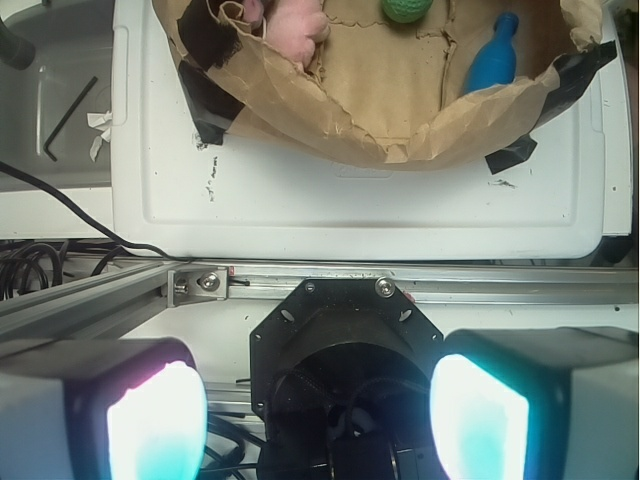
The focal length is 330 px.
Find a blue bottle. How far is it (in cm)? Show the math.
Position in the image: (492, 69)
Edge pixels: (480, 50), (515, 60)
Span in the image = sqrt((515 - 480)^2 + (60 - 50)^2) = 36 px
Physical span ≈ 2.7 cm
Distance = focal length * physical span / span in the image = 330 * 2.7 / 36 = 24.8 cm
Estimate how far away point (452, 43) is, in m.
0.26
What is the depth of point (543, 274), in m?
0.28
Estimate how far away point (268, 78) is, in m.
0.15
